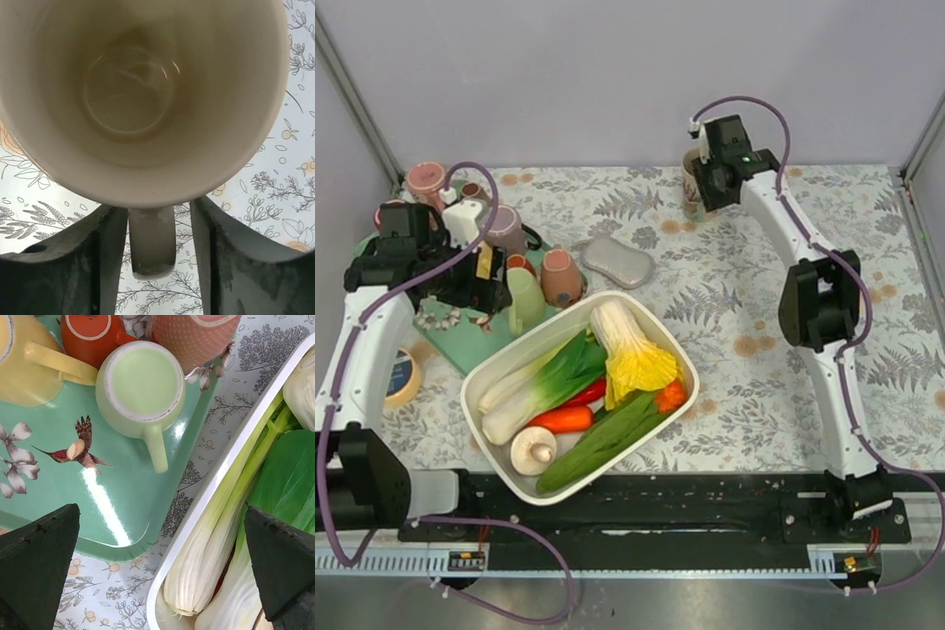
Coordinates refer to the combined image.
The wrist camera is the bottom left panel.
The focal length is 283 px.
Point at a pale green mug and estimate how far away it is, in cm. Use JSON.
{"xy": [143, 384], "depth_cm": 20.5}
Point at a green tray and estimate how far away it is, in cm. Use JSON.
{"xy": [49, 493], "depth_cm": 30.6}
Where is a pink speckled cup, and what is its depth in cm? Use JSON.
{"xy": [193, 334], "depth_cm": 21.5}
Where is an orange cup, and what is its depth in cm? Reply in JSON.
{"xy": [95, 334], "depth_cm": 23.9}
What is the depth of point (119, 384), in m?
0.20
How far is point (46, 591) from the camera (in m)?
0.11
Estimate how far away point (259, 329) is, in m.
0.31
